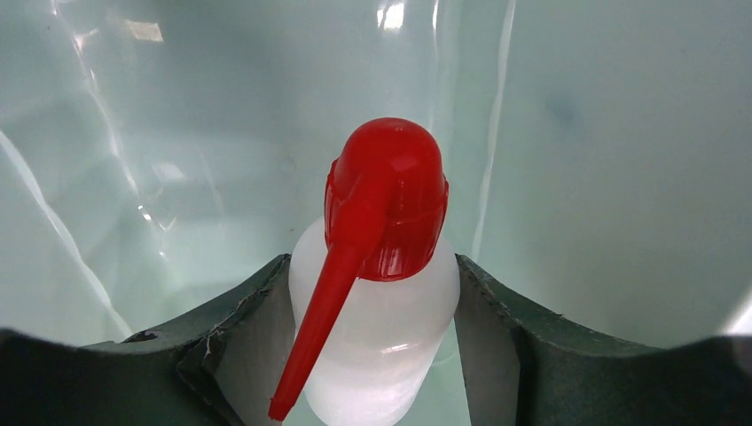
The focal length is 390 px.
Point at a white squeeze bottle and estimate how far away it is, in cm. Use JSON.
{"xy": [374, 272], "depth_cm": 10.8}
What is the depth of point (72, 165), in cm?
18.4
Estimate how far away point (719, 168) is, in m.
0.07
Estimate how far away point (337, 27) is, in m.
0.17
